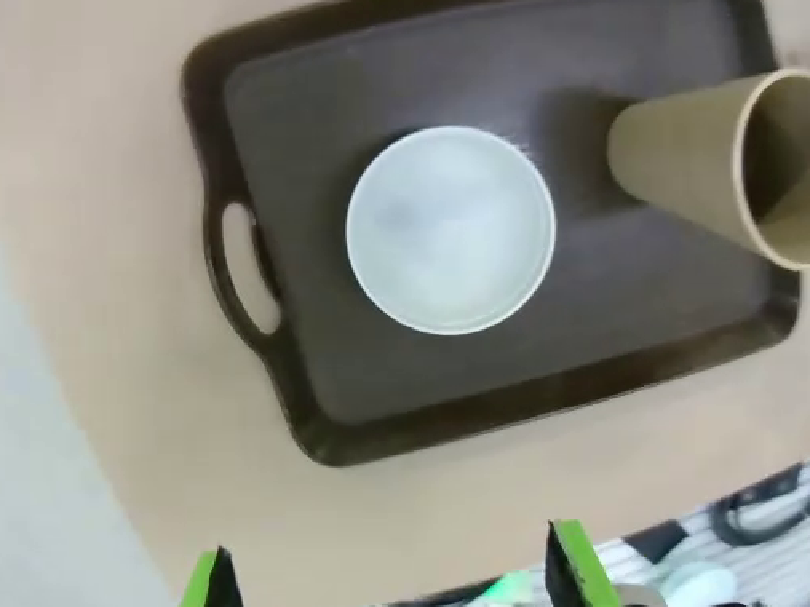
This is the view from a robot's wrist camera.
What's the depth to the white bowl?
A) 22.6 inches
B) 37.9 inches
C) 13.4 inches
C
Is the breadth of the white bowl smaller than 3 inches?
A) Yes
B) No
B
